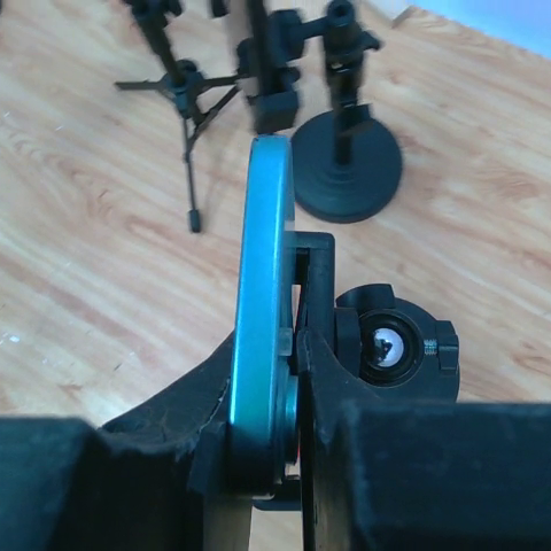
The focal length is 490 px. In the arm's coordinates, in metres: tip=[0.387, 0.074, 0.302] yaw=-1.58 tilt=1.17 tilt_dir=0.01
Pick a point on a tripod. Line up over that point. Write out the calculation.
Tripod: at (184, 83)
Going straight down, the gripper lands at: (279, 332)
Gap right in the picture: about -0.103 m
Gap up in the picture: about 0.249 m
Picture right, in the arm's axes = (cos(yaw), sin(yaw)) = (cos(-1.58), sin(-1.58)) = (-0.009, -1.000)
Picture up, in the arm's axes = (-sin(yaw), cos(yaw)) = (1.000, -0.009)
Move = gap right * picture right + gap up * picture up = -0.103 * (-0.009, -1.000) + 0.249 * (1.000, -0.009) = (0.250, 0.101) m
Target = tip + move = (0.387, 0.074) + (0.250, 0.101) = (0.637, 0.175) m
Length of the move = sqrt(0.250^2 + 0.101^2) = 0.270 m
Lined up already (within 0.02 m)? 0.270 >= 0.02, so no
